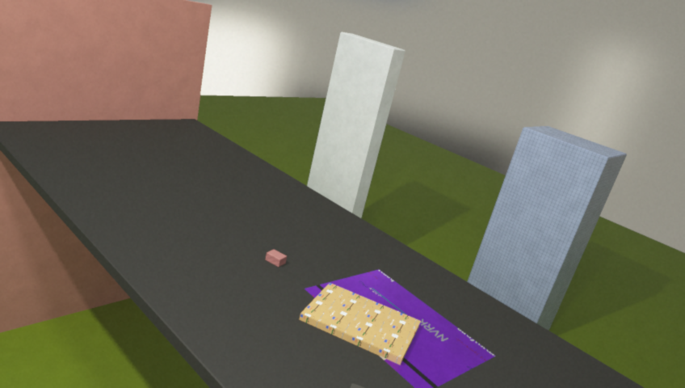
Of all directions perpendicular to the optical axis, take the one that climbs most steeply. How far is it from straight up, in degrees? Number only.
21
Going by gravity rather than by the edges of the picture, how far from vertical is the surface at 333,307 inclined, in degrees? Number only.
90
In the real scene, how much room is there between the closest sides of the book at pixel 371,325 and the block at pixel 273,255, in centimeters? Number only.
12.7
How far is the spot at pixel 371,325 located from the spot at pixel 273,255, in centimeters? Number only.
29.6
